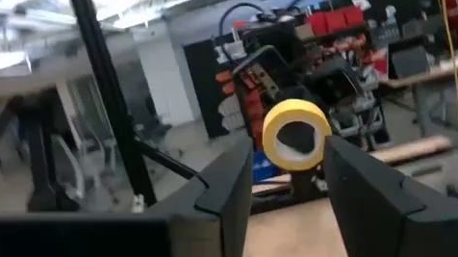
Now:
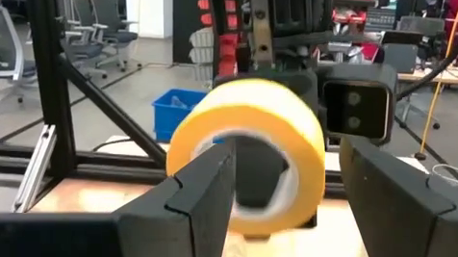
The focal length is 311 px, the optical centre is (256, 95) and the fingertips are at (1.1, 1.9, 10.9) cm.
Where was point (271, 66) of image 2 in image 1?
[281, 93]
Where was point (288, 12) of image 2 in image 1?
[280, 60]
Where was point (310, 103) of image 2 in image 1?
[308, 99]
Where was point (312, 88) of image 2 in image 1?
[305, 92]
